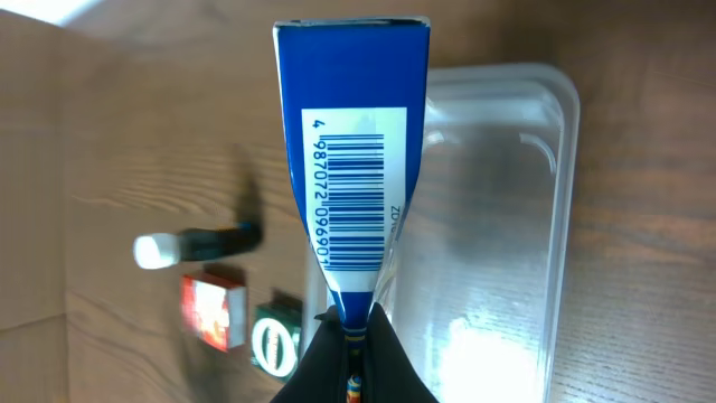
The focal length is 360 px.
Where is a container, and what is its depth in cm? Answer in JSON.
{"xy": [468, 290], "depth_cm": 26.4}
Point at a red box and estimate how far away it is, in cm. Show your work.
Position in the image: (213, 296)
Opposite edges: (214, 275), (214, 346)
Size in the image = 346 - 275 = 71 px
Real size: about 7.7 cm
Distance = focal length * real size / size in the image = 360 * 7.7 / 71 = 39.0 cm
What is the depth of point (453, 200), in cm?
26.7
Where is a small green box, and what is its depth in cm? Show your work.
Position in the image: (276, 325)
Opposite edges: (272, 375), (278, 304)
Size in the image = sqrt((278 - 272)^2 + (375 - 304)^2) = 71 px
Real size: about 6.8 cm
Distance = focal length * real size / size in the image = 360 * 6.8 / 71 = 34.5 cm
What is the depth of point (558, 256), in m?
0.230
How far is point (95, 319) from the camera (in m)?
0.670
